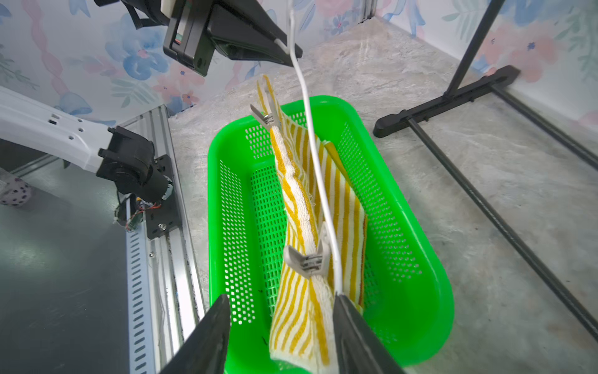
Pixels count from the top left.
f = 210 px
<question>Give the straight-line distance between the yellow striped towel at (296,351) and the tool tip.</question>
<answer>154 mm</answer>
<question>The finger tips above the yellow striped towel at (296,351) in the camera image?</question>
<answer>yes</answer>
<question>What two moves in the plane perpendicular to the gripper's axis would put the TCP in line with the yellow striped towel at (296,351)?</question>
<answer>9 mm to the right, 143 mm down</answer>
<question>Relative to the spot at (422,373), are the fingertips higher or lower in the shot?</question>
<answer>higher</answer>
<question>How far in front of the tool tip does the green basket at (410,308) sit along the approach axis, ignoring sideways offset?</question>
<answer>101 mm</answer>
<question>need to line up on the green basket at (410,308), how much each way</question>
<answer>146 mm to the right, 143 mm down</answer>
